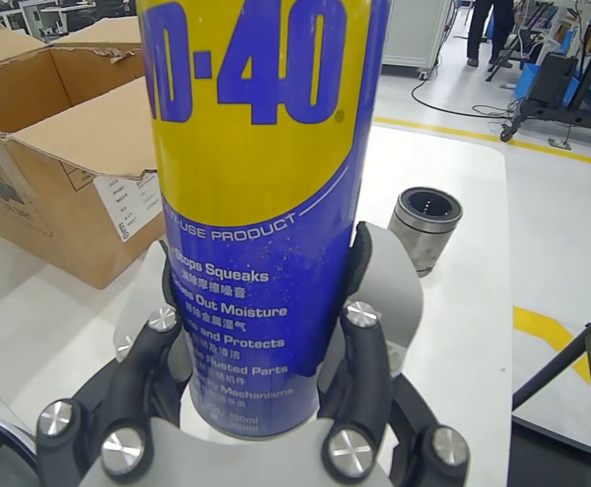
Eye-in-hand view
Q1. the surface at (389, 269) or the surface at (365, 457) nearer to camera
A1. The surface at (365, 457).

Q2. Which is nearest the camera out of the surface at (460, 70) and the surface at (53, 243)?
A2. The surface at (53, 243).

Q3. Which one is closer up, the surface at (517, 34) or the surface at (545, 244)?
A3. The surface at (545, 244).

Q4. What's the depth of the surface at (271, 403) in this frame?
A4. 10.5 centimetres.

